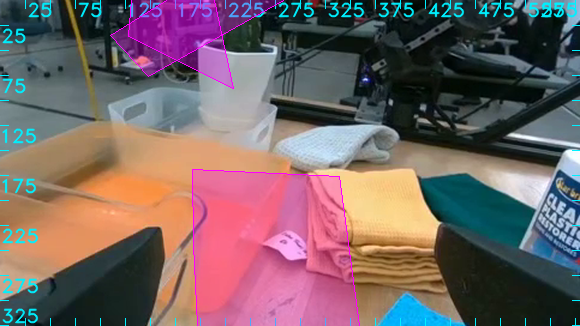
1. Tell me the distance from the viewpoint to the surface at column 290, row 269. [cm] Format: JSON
{"answer_cm": 36.4}
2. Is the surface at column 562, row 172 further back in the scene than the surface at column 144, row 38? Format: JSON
{"answer": false}
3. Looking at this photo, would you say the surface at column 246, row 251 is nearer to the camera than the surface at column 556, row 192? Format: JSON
{"answer": false}
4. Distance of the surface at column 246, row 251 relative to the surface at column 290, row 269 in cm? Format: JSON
{"answer_cm": 5.6}
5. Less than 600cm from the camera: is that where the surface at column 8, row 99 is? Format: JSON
{"answer": true}
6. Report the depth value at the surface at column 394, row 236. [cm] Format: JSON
{"answer_cm": 34.2}
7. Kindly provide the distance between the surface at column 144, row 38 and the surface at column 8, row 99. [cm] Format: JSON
{"answer_cm": 139.4}
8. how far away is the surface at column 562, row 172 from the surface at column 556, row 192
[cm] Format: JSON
{"answer_cm": 1.4}
